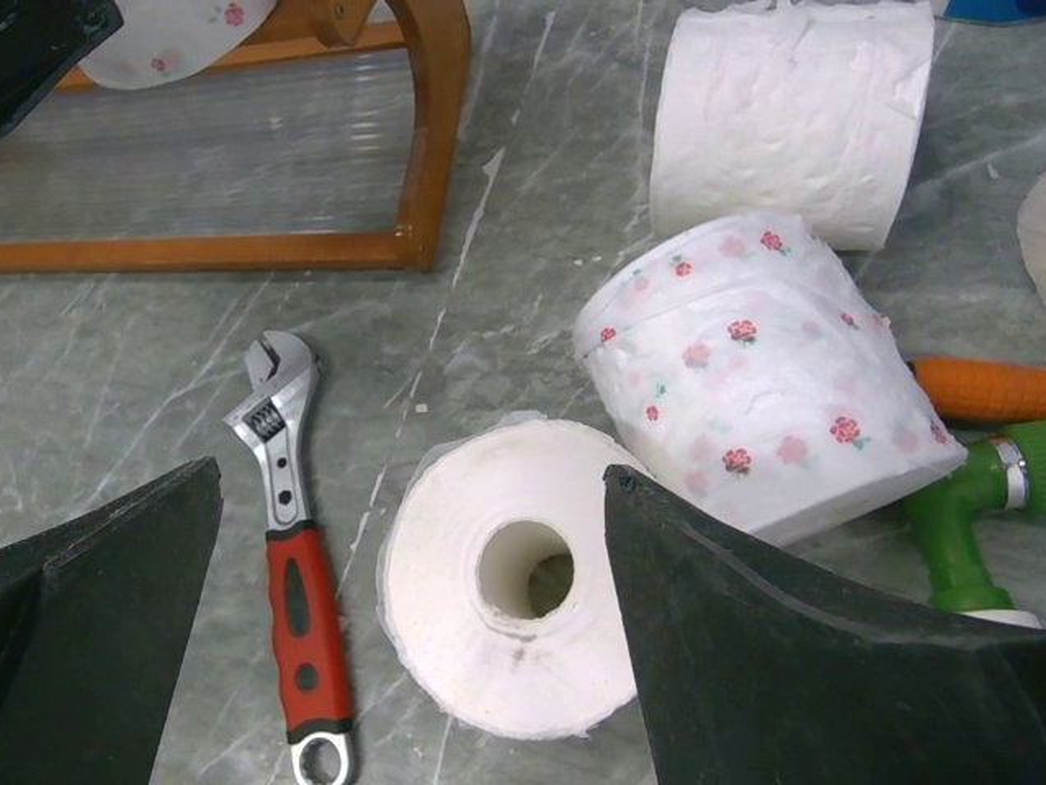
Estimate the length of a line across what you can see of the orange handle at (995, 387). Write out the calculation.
Physical span ≈ 2.4 cm
Edges: (992, 421), (998, 364)
Span in pixels = sqrt((998 - 992)^2 + (421 - 364)^2) = 57 px
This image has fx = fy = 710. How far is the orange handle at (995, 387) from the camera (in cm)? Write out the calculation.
Distance from the camera = focal length * physical span / span in pixels = 710 * 2.4 / 57 = 29.9 cm
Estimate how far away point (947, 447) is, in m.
0.24
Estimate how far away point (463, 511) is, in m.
0.27
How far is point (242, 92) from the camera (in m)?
0.54
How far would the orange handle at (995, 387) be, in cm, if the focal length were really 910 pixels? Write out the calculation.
Distance from the camera = focal length * physical span / span in pixels = 910 * 2.4 / 57 = 38.3 cm
